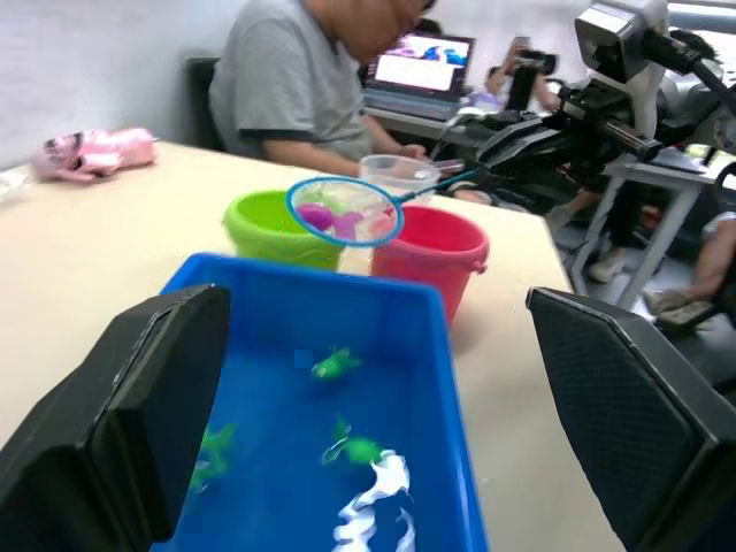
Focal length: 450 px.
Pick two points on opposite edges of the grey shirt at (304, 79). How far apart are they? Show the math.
Actual span ~ 32.9 cm
Edge pixels: (214, 77), (357, 81)
Span in the image = sqrt((357 - 214)**2 + (81 - 77)**2) = 143 px
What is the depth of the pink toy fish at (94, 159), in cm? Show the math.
Actual span ~ 6.6 cm
Edge pixels: (87, 130), (99, 177)
Span in the image = sqrt((99 - 87)**2 + (177 - 130)**2) = 49 px
Distance from the camera = focal length * actual span / span in the image = 450 * 6.6 / 49 = 60.6 cm
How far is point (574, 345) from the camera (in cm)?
7.8
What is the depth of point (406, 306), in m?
0.34
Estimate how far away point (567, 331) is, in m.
0.08
